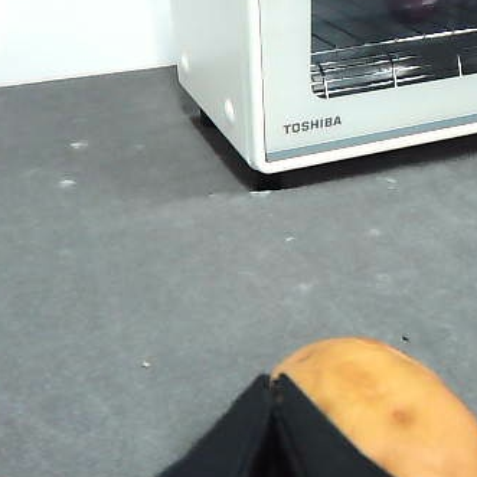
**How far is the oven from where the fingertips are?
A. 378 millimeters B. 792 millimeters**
A

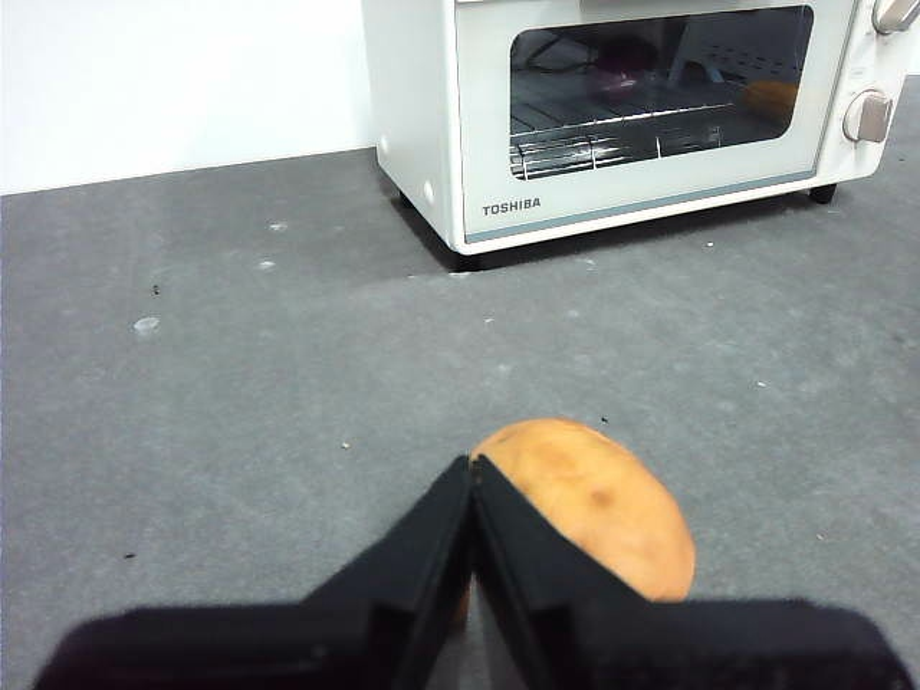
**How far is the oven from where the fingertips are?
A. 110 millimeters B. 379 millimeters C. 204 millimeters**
B

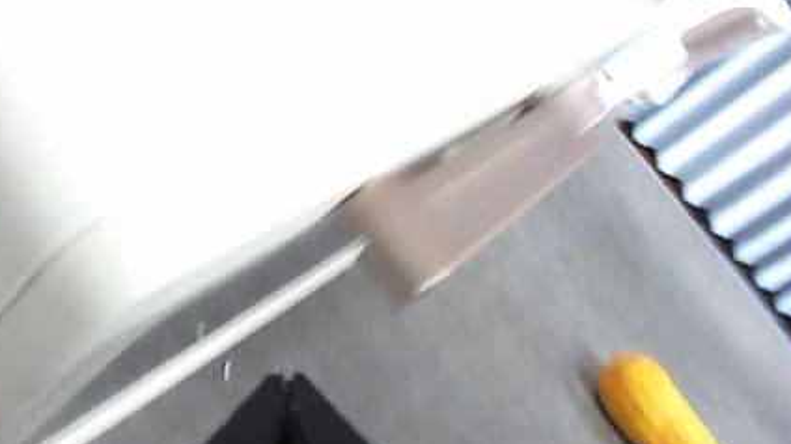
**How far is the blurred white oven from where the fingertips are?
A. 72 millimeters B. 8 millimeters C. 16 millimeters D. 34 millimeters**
A

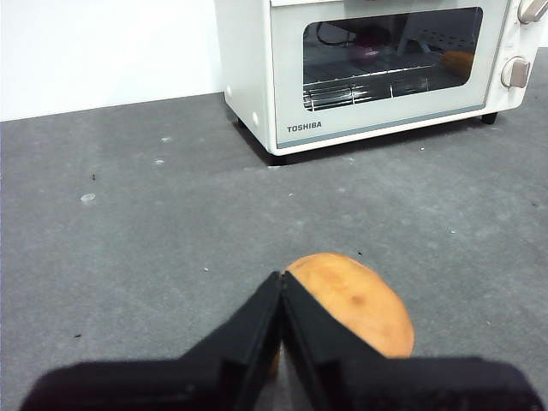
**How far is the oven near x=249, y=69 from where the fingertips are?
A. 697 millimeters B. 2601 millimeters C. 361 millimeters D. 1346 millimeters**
C

